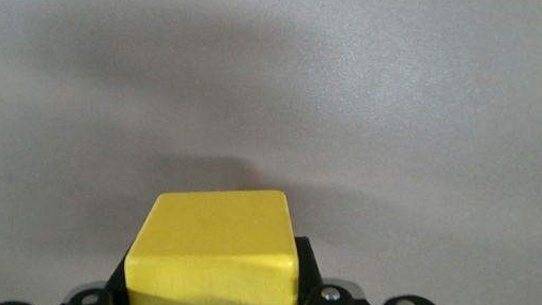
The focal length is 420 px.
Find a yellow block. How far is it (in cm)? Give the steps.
Position in the image: (211, 262)
Endpoints: (126, 276), (297, 276)
Apparent size = 297 - 126 = 171 px
Real size ≈ 4.9 cm
Depth = focal length · real size / apparent size = 420 · 4.9 / 171 = 12.0 cm
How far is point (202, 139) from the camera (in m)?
0.201
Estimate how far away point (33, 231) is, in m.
0.209
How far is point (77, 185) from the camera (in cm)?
20.5
